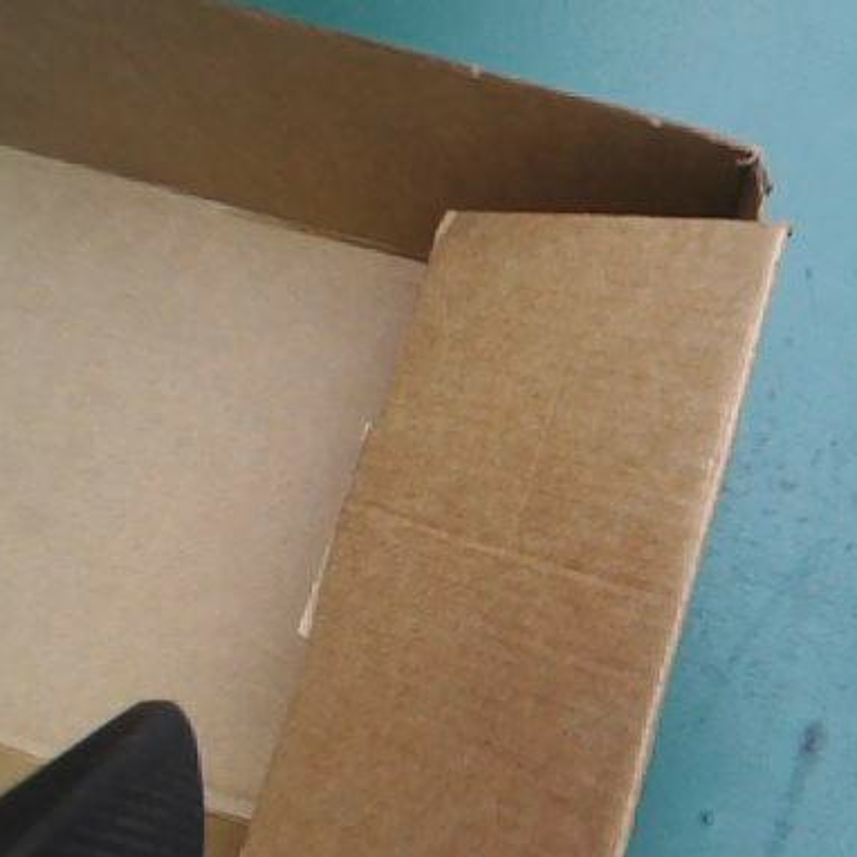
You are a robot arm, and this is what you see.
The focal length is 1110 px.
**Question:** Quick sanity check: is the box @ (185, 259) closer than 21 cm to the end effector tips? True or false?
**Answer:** false

